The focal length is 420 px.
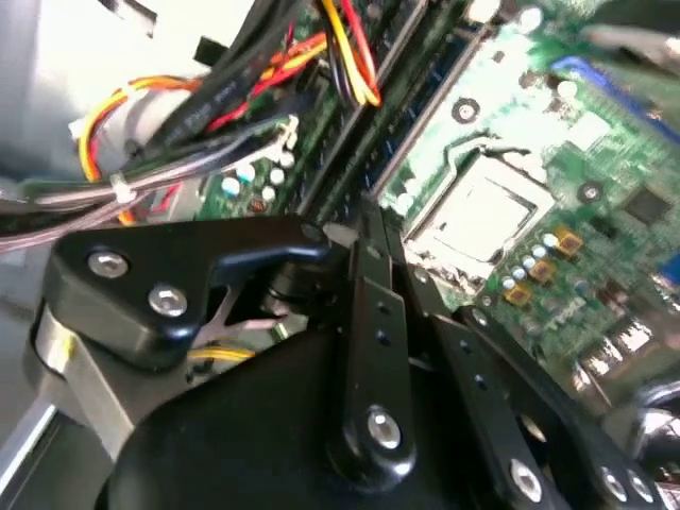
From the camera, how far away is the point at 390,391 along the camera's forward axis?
70mm

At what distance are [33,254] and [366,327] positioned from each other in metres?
0.20

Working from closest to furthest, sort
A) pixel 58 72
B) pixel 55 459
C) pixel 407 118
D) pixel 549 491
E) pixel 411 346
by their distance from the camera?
pixel 549 491, pixel 411 346, pixel 407 118, pixel 58 72, pixel 55 459

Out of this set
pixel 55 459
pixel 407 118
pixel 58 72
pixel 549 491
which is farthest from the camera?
pixel 55 459

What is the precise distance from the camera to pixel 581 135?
0.18 metres

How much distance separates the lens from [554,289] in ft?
0.74

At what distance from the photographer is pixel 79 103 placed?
7.38 inches

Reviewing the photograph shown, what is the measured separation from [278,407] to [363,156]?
0.13 meters

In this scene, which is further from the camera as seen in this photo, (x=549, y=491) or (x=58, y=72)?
(x=58, y=72)

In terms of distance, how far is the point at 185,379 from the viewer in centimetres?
7.0

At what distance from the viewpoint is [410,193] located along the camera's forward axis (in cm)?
19.3

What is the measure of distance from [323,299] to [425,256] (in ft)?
0.35

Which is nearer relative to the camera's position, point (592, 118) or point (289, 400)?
point (289, 400)

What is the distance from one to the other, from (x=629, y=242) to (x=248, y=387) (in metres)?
0.22

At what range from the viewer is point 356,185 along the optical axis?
0.18 m

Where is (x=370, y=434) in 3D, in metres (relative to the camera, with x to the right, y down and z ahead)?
(0.005, 0.026, 0.060)

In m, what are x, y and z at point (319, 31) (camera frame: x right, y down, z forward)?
(-0.005, -0.064, 0.121)

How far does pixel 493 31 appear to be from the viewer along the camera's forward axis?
14.4 centimetres

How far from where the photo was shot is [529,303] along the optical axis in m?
0.23

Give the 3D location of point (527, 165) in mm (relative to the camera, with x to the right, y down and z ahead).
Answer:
(83, -38, 184)

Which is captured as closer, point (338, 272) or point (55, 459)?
point (338, 272)

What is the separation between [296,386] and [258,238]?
0.133 ft

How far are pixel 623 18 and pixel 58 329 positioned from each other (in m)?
0.16
